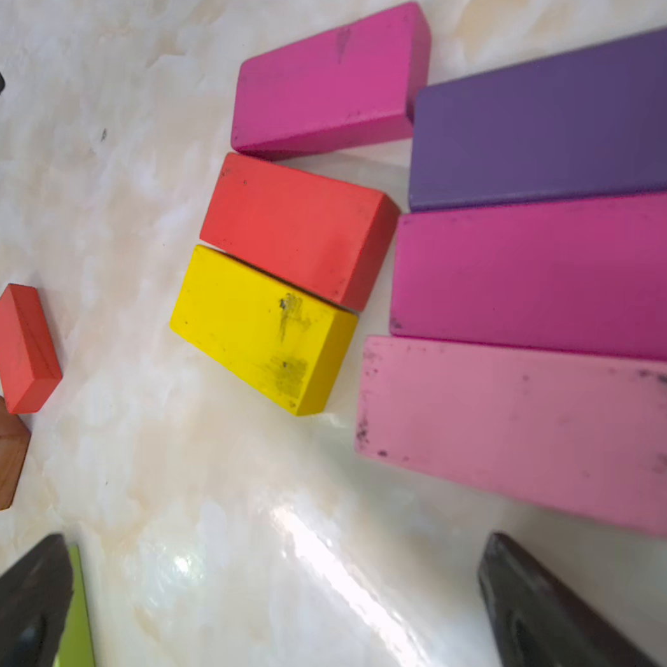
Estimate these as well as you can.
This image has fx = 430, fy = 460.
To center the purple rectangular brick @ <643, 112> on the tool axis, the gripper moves 6.8 cm to the right and 8.5 cm up.
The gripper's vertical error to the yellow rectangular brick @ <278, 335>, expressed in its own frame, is 2.9 cm up.
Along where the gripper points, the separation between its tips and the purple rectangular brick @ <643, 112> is 2.6 cm.
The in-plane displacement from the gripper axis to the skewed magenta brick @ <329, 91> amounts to 1.4 cm to the right and 8.8 cm up.
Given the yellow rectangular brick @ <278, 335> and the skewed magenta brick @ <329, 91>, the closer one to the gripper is the yellow rectangular brick.
